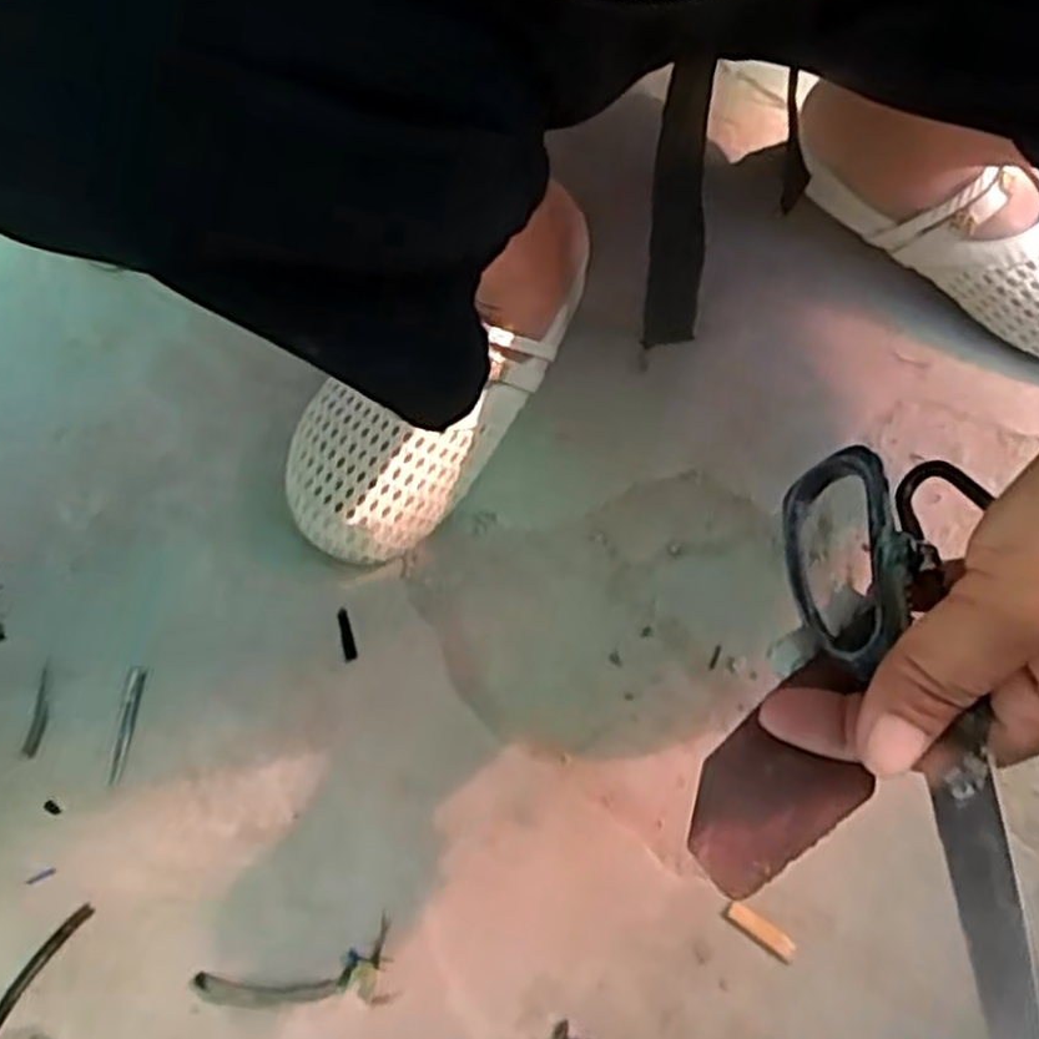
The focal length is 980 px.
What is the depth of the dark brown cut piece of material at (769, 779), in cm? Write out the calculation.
Edge pixels: (687, 840), (859, 687)
Physical span ≈ 6.4 cm
Span in pixels = √((859 − 687)² + (840 − 687)²) = 230 px
Depth = focal length × physical span ÷ span in pixels = 980 × 6.4 ÷ 230 = 27.3 cm
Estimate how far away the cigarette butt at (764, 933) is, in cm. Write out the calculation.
Edge pixels: (727, 905), (794, 957)
Physical span ≈ 4.0 cm
Span in pixels = √((794 − 727)² + (957 − 905)²) = 85 px
Depth = focal length × physical span ÷ span in pixels = 980 × 4.0 ÷ 85 = 46.1 cm
